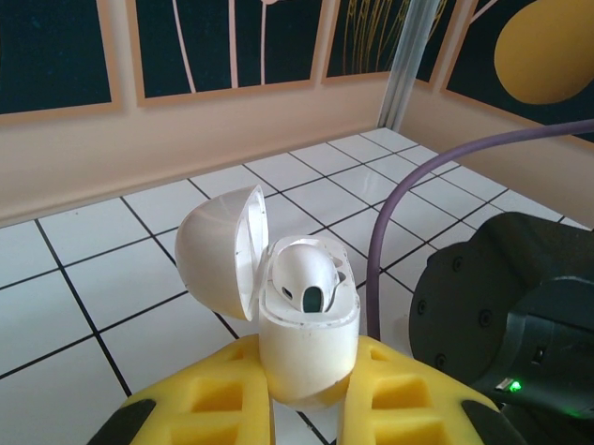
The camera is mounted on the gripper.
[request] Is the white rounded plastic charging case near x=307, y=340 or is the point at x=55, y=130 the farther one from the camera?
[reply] point at x=55, y=130
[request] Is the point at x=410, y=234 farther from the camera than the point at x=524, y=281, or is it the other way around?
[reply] point at x=410, y=234
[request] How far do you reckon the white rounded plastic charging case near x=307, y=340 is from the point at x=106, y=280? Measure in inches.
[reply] 14.6
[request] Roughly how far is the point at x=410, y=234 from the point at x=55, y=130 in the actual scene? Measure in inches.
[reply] 18.8
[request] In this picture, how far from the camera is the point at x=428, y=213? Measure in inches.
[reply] 22.9
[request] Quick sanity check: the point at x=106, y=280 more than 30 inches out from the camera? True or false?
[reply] false
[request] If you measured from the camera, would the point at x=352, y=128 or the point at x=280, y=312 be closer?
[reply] point at x=280, y=312
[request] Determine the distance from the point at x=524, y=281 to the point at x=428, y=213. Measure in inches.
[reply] 19.2
